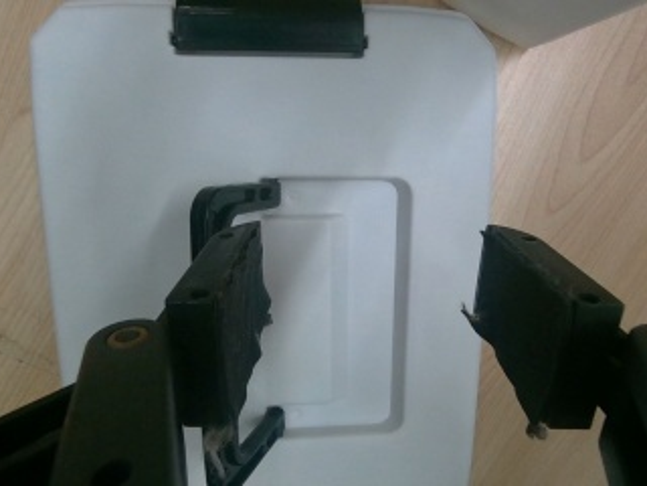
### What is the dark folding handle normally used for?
Lifting or carrying

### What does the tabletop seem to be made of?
It seems to be made of wood or a wood-look laminate.

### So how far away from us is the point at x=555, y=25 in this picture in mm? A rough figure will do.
157 millimetres

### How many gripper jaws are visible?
Two jaws

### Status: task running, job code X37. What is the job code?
X37

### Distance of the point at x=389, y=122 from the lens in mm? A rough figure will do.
170 millimetres

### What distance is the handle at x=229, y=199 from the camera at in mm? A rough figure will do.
130 millimetres

